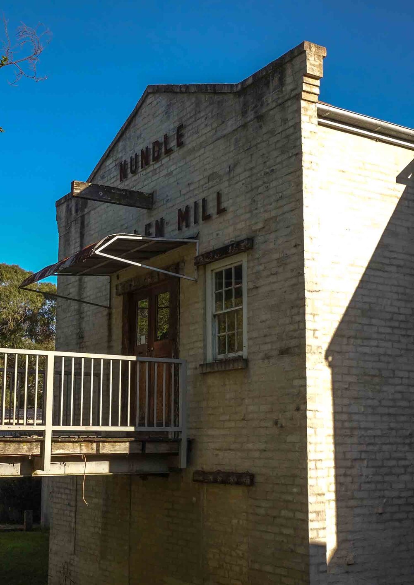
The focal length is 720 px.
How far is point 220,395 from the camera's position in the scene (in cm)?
977

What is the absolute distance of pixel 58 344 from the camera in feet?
49.7

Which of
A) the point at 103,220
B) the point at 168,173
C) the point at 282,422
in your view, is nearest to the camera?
the point at 282,422

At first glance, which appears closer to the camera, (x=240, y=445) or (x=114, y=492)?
(x=240, y=445)

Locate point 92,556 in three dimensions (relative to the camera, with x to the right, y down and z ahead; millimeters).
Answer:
(-2001, 4618, 12672)

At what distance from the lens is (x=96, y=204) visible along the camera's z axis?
14312 mm

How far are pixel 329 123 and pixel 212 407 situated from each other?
4.06 meters

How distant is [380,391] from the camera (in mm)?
8867

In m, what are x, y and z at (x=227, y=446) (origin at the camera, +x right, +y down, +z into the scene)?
(0.27, 2.01, 9.48)

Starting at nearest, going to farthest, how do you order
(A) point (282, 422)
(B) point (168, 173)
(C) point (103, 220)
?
(A) point (282, 422) → (B) point (168, 173) → (C) point (103, 220)

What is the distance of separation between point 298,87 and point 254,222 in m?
1.79

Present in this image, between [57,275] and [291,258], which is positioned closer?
[291,258]

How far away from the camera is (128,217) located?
42.7 feet

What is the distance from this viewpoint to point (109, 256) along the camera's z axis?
9.54 meters

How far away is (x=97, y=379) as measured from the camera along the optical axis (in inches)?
518

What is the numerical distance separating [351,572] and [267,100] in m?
5.94

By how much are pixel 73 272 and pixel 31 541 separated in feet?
40.4

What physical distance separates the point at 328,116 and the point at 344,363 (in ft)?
10.2

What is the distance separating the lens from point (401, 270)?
9414mm

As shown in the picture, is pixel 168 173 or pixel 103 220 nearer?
pixel 168 173

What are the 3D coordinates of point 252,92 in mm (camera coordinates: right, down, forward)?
(622, -2738, 9945)

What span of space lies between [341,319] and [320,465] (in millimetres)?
1749

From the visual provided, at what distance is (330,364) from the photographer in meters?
8.54
